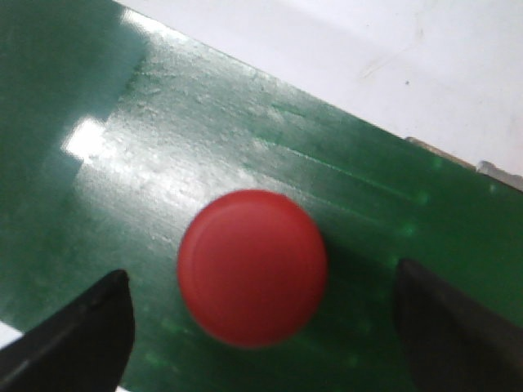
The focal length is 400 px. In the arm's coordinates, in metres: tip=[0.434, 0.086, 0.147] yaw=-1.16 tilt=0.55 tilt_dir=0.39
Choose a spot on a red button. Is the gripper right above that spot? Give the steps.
Red button: at (253, 257)
Spot straight below the gripper: (269, 296)
Gap right in the image ≈ -0.005 m
Gap up in the image ≈ 0.011 m
Image right, in the arm's axes = (cos(yaw), sin(yaw)) = (cos(-1.16), sin(-1.16)) = (0.399, -0.917)
Image up, in the arm's axes = (-sin(yaw), cos(yaw)) = (0.917, 0.399)
Move = gap right · image right + gap up · image up = -0.005 · (0.399, -0.917) + 0.011 · (0.917, 0.399) = (0.008, 0.009) m
Target = tip + move = (0.434, 0.086) + (0.008, 0.009) = (0.442, 0.095) m
Distance to move = √(0.008² + 0.009²) = 0.012 m
Lined up (within 0.02 m)? 0.012 < 0.02, so yes
